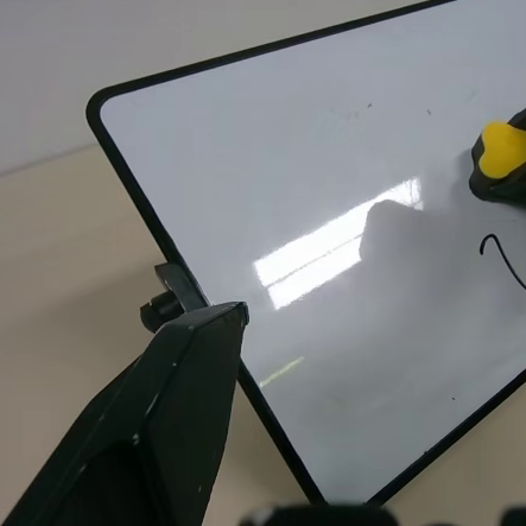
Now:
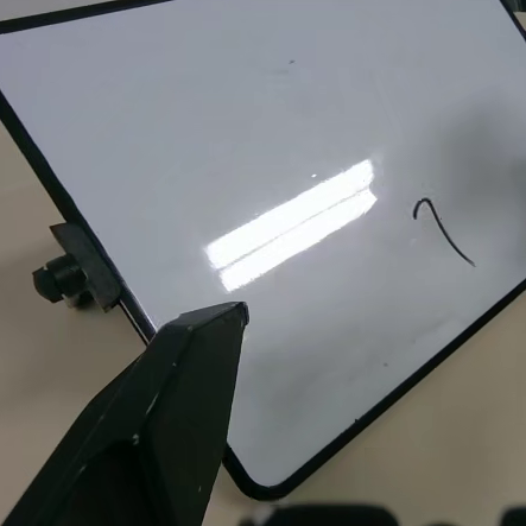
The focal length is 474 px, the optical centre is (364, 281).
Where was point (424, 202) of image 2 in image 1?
[490, 238]
